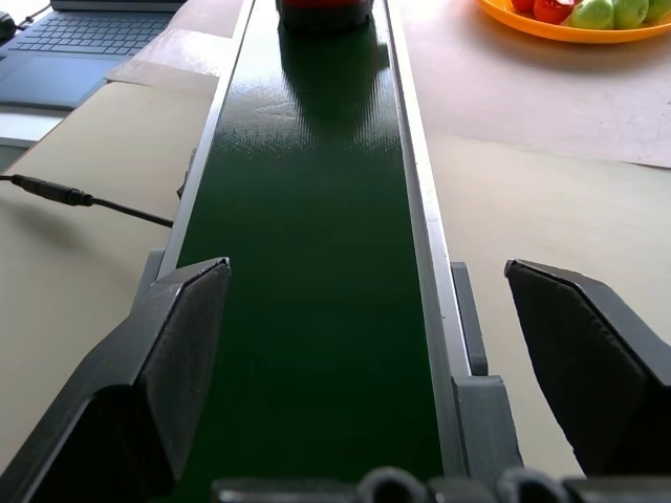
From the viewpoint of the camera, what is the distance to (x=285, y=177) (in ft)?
0.536

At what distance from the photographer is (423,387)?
11.3 centimetres

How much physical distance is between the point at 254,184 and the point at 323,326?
0.068m

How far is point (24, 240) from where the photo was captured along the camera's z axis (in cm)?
23.1

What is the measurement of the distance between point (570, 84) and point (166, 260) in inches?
11.91

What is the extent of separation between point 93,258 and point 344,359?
0.545 ft

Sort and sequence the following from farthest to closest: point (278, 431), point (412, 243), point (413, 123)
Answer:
point (413, 123)
point (412, 243)
point (278, 431)

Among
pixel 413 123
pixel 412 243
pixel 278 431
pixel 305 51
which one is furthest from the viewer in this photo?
pixel 305 51

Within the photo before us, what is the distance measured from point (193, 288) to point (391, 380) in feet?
0.208

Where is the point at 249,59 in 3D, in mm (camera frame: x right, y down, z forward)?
(-45, -104, 219)

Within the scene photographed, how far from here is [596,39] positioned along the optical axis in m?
0.311

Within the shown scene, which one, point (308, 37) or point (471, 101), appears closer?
point (308, 37)

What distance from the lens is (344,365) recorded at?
11.9 cm

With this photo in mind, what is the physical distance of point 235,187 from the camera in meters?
0.163

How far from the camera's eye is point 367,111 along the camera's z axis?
0.185 meters

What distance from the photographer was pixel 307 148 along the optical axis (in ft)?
0.566

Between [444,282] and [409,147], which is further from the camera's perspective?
[409,147]

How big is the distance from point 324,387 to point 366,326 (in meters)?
0.022

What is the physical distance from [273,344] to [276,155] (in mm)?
83

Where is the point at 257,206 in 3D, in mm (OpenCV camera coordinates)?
(-29, -17, 156)

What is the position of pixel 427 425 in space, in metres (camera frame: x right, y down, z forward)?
(0.025, 0.046, 0.108)

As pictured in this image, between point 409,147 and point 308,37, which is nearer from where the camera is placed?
point 409,147

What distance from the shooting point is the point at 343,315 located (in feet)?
0.419
